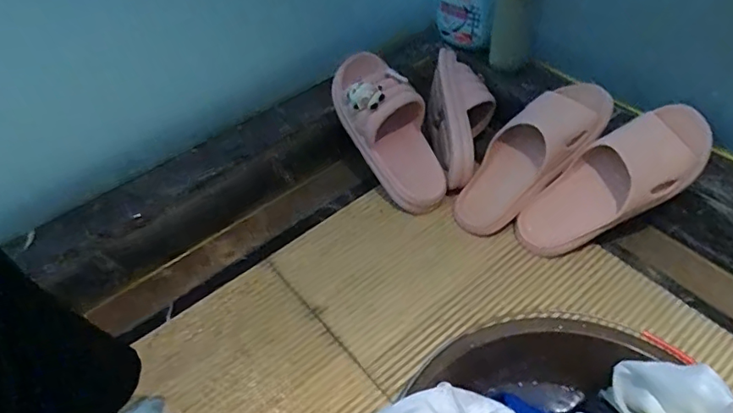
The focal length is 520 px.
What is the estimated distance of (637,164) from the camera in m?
0.62

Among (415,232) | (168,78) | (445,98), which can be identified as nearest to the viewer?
(168,78)

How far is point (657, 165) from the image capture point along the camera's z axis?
620 mm

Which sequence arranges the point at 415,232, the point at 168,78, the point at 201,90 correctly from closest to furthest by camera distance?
1. the point at 168,78
2. the point at 201,90
3. the point at 415,232

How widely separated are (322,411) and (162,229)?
1.009 feet

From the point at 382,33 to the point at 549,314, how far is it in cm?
52.3

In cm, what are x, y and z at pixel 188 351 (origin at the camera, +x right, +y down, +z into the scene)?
(-21.4, 17.5, 62.3)

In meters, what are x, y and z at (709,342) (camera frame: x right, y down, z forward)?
(0.408, 0.162, 0.616)

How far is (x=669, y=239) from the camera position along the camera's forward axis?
64.8 centimetres

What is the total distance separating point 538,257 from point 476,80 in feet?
0.92

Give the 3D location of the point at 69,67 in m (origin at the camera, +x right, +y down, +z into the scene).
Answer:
(-0.268, -0.126, 0.467)

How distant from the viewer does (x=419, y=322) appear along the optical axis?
24.84 inches

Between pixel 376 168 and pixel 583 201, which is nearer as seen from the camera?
pixel 583 201

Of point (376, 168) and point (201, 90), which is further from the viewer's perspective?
point (376, 168)

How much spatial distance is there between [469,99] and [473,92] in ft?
0.04

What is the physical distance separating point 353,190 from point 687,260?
0.45 m

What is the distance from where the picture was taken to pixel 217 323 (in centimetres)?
64.4

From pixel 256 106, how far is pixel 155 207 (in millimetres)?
198

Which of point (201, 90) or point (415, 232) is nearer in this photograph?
point (201, 90)

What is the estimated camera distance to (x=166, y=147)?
2.273 feet

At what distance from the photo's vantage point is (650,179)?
24.40 inches

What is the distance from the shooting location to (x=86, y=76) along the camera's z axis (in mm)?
498

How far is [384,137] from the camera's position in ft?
2.41
